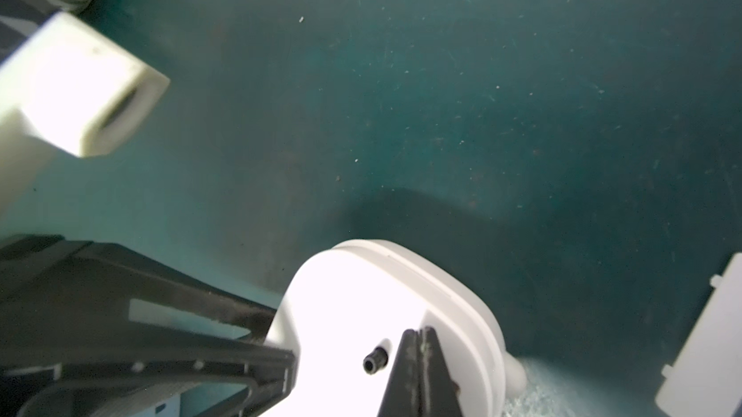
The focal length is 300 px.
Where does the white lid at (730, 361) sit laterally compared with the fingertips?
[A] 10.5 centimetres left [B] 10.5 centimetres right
[B] 10.5 centimetres right
